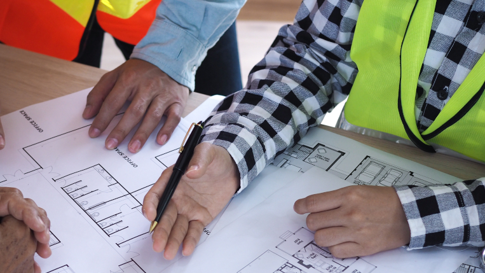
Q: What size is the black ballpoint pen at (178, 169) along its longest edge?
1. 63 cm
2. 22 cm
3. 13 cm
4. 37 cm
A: 3
